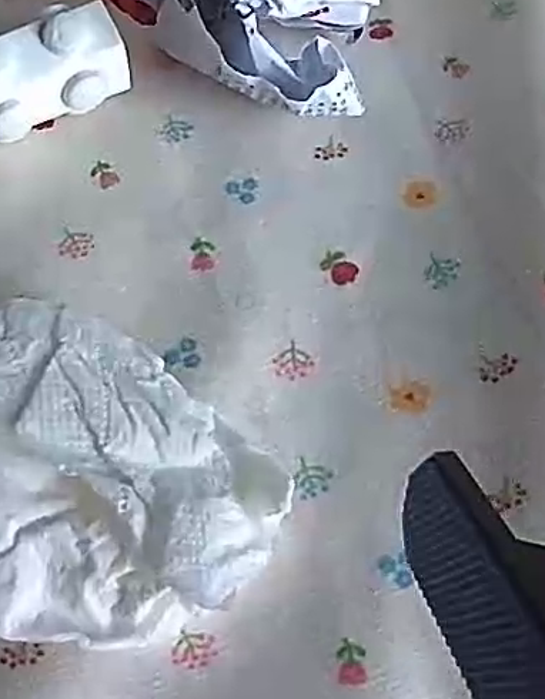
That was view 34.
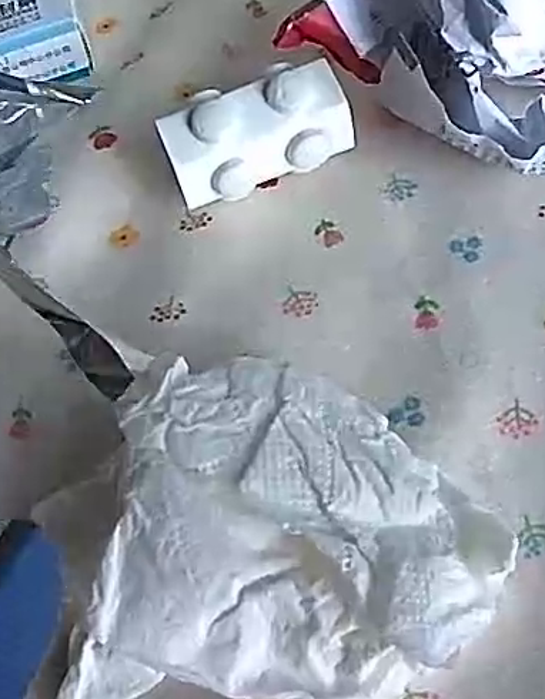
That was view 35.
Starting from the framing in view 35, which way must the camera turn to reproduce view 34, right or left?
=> Right
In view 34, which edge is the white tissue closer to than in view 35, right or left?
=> Left
